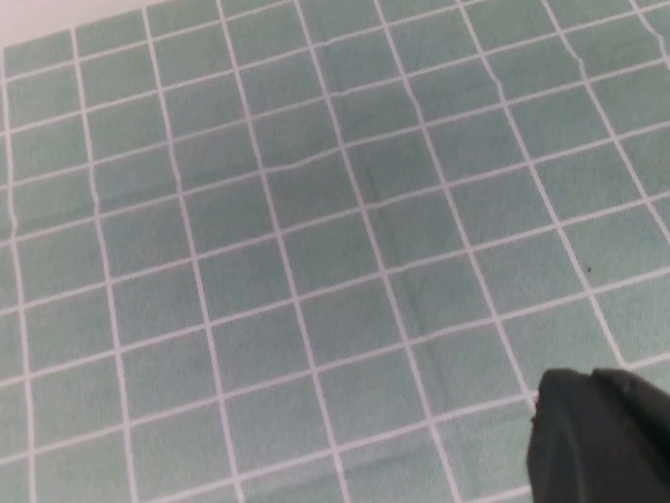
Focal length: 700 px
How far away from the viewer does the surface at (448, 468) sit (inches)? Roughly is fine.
Approx. 13 inches.
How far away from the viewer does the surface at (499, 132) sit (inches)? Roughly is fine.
Approx. 16 inches.
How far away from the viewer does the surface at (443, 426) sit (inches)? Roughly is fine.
Approx. 13 inches.
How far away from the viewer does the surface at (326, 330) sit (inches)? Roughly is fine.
Approx. 14 inches.
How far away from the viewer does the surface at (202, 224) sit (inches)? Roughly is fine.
Approx. 16 inches.
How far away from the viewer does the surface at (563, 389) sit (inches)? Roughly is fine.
Approx. 4 inches.
